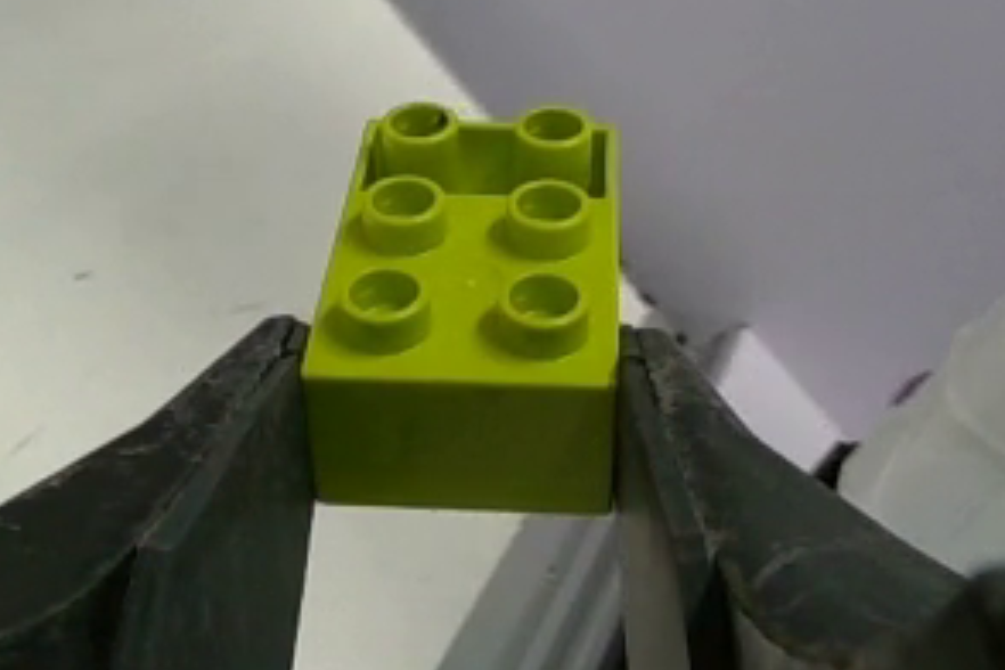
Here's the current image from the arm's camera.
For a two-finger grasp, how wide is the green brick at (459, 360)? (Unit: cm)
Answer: About 3.0 centimetres
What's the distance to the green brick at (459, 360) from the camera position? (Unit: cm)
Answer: About 13.3 centimetres
